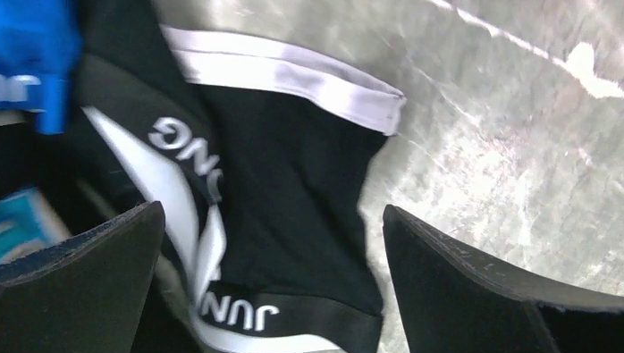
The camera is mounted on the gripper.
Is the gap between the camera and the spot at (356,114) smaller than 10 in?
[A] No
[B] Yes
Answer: B
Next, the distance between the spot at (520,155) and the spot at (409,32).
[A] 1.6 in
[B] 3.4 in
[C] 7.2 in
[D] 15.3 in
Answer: B
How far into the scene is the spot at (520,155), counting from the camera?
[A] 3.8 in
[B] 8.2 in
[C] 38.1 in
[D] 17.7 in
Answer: B
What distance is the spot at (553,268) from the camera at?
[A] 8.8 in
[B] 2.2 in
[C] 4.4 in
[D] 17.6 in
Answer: A
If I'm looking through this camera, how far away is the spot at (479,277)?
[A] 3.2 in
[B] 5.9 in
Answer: A
